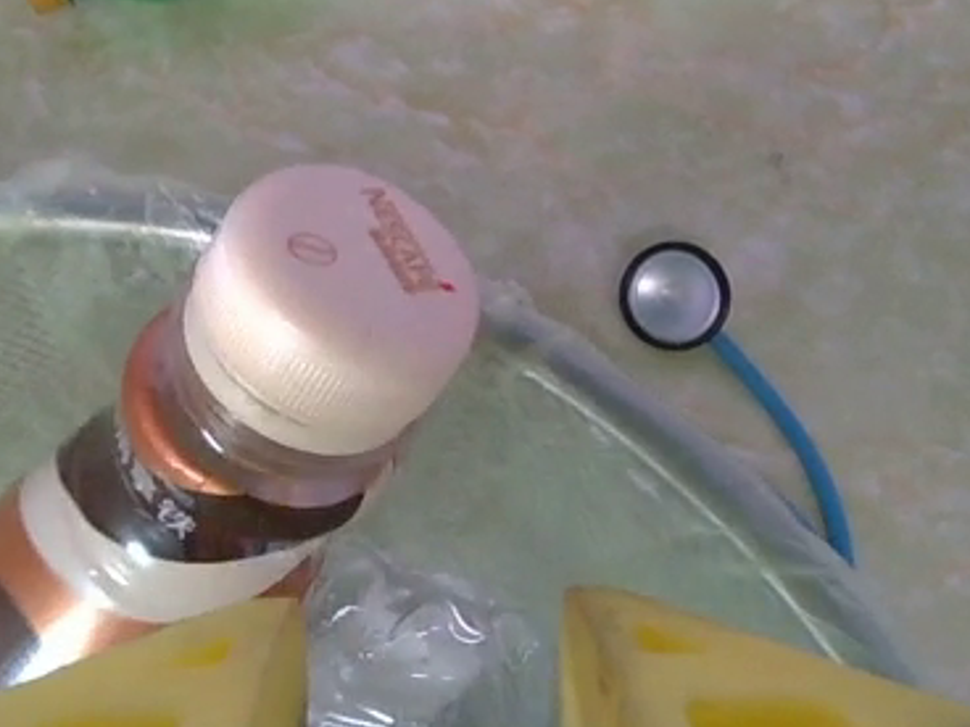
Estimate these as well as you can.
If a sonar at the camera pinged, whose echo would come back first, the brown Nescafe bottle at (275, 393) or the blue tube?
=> the brown Nescafe bottle
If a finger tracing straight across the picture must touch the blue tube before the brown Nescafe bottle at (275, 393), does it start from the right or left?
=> right
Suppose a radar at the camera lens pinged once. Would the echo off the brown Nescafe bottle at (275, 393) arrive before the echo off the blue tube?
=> yes
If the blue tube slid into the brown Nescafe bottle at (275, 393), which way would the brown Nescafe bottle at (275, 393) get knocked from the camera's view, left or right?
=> left
